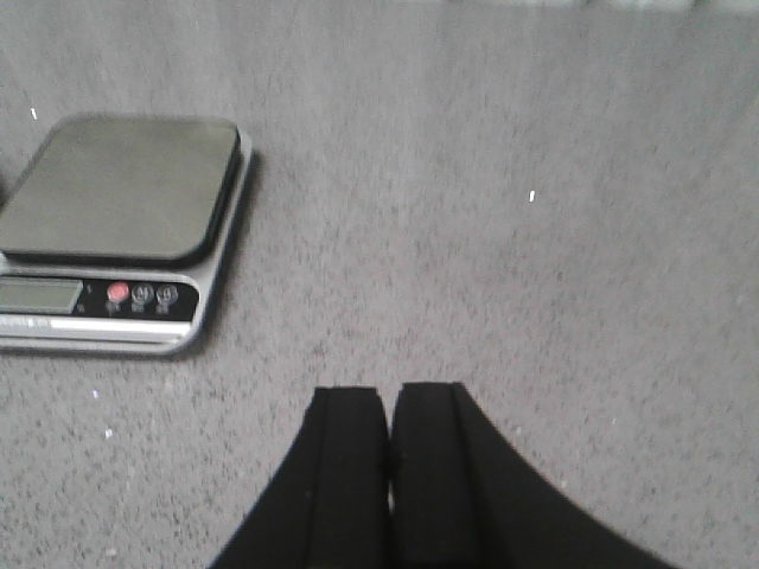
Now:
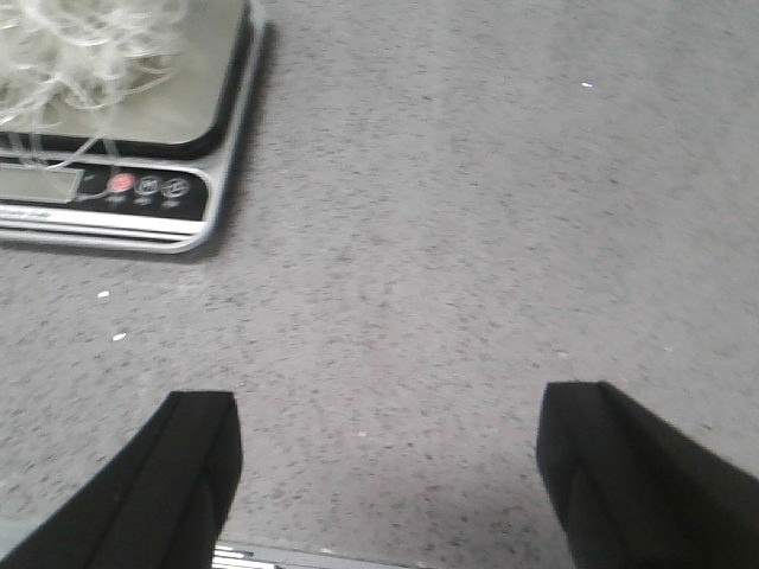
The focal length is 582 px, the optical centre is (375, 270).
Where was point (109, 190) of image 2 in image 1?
[106, 299]
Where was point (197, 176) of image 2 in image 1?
[187, 283]
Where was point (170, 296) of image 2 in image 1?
[158, 393]
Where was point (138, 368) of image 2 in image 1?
[124, 462]
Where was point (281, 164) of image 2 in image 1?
[264, 269]
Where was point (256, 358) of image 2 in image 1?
[237, 448]
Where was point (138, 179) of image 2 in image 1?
[132, 289]
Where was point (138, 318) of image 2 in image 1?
[127, 415]
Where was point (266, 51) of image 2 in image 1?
[253, 174]
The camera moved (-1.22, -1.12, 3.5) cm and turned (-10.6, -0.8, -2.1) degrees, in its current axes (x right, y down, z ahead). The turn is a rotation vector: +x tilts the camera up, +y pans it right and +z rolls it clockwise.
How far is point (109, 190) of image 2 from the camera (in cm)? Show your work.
In image 1: (106, 299)
Lens distortion: small
Corrected for the turn = (106, 299) rotated by (10.6, 0.8, 2.1) degrees = (114, 181)
Shift in y = 181 − 190 = -9 px, too small to triangulate
Estimated depth ≈ 31.7 cm
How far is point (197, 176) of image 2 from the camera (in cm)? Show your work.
In image 1: (187, 283)
Lens distortion: small
Corrected for the turn = (187, 283) rotated by (10.6, 0.8, 2.1) degrees = (195, 168)
Shift in y = 168 − 176 = -8 px, too small to triangulate
Estimated depth ≈ 32.2 cm
